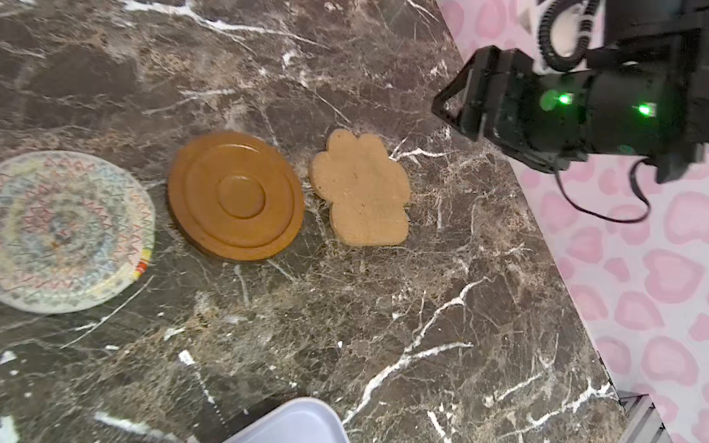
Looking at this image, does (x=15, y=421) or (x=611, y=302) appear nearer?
(x=15, y=421)

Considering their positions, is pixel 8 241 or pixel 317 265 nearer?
pixel 8 241

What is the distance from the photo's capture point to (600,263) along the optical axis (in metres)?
0.61

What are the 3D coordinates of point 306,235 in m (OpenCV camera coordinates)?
(-0.041, 0.013, 0.411)

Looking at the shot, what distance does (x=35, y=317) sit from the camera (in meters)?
0.30

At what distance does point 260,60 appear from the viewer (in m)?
0.46

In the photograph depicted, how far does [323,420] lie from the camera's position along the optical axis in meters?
0.35

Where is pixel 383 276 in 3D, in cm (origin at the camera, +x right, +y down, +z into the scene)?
(3.1, 5.1, 43.5)

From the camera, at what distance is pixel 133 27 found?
405mm

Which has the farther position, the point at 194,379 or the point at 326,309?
the point at 326,309

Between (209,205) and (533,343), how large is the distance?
388mm

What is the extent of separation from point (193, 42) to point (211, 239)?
184 mm

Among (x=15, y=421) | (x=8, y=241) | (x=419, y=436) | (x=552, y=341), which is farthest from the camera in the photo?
(x=552, y=341)

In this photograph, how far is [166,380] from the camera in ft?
1.05

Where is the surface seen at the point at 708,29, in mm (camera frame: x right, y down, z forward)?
(194, -99, 216)

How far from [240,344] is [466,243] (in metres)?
0.28

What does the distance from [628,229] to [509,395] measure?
0.974 ft

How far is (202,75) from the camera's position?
1.377 ft

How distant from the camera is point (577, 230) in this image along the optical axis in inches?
24.75

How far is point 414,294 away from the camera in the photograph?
0.45 m

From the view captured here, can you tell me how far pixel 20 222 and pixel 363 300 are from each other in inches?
9.92

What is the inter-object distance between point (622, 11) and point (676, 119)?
2.73 inches

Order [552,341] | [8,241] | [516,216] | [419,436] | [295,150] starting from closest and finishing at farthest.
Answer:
[8,241]
[419,436]
[295,150]
[552,341]
[516,216]
